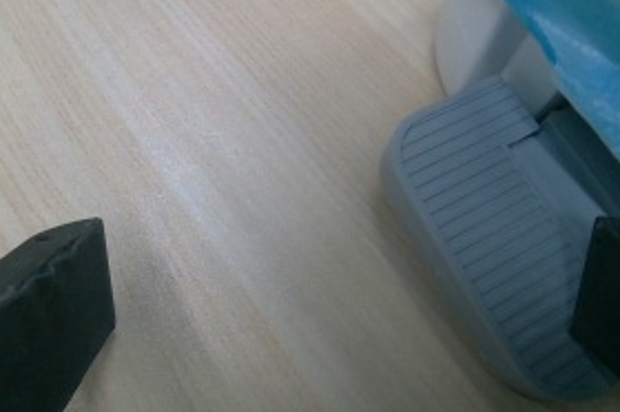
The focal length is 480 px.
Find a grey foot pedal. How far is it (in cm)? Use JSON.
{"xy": [497, 211], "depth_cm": 10.6}
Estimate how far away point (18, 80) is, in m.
0.124
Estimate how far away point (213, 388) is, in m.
0.098
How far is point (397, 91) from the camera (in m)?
0.142
